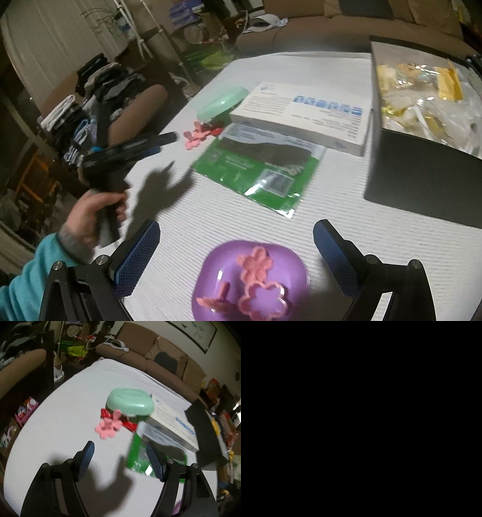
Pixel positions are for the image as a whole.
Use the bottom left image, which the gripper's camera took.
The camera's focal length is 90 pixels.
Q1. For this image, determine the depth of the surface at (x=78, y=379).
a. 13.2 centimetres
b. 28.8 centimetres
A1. b

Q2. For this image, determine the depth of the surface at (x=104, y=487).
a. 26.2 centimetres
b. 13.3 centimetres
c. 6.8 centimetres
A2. b

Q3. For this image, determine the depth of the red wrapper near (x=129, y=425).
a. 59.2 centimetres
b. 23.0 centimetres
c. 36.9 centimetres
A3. b

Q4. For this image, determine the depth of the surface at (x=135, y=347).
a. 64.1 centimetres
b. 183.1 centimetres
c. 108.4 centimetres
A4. c

